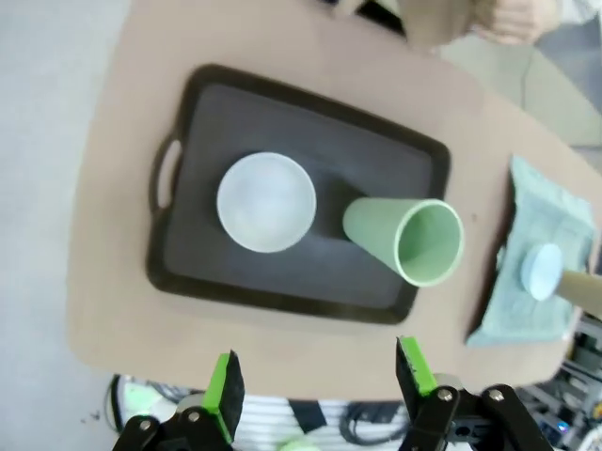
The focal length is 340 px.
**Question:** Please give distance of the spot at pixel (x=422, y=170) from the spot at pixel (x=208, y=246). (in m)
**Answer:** 0.374

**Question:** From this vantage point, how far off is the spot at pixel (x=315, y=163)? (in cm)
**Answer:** 48.0

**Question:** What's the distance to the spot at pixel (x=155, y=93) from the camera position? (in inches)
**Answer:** 15.1

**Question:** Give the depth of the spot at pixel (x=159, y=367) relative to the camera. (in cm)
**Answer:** 45.0

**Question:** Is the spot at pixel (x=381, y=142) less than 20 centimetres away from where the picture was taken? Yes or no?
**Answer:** No.

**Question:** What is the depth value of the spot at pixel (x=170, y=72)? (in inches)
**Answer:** 15.1

